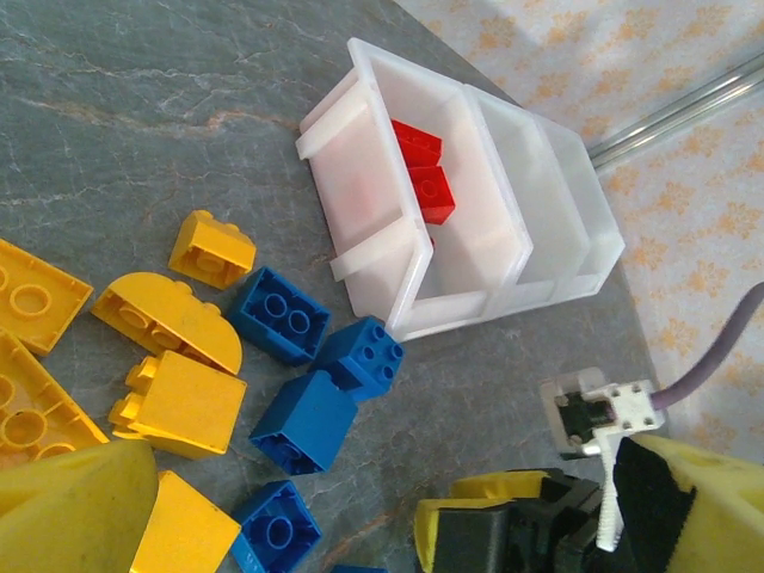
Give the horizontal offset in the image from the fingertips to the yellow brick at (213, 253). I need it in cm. 8.0 left
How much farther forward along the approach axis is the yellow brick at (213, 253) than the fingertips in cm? 13.6
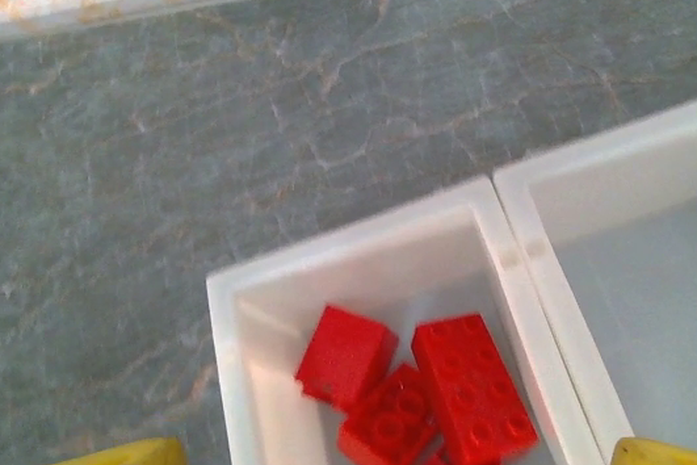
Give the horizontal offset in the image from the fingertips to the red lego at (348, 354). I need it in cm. 2.2 left
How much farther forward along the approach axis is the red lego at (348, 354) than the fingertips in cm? 12.1
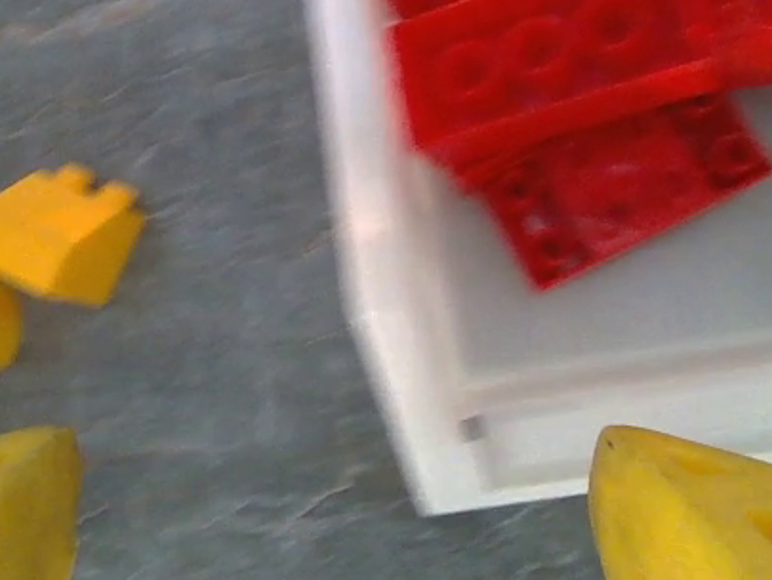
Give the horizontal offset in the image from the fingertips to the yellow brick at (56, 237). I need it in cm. 7.4 left
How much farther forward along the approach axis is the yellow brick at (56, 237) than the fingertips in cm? 10.3
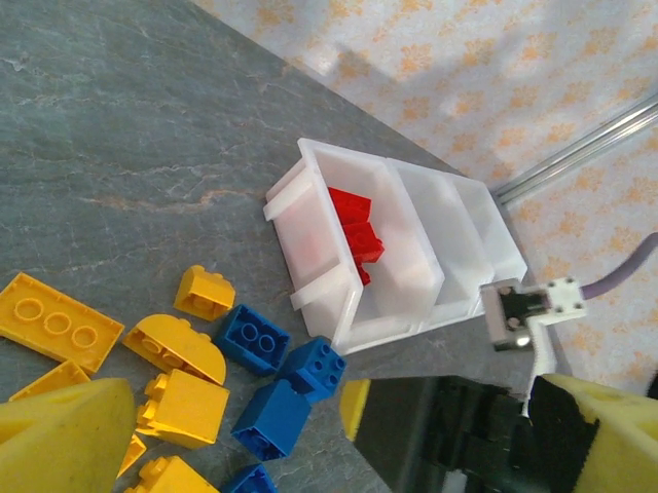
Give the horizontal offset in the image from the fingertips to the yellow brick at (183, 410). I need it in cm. 8.3 left
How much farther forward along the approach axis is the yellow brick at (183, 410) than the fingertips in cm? 9.6
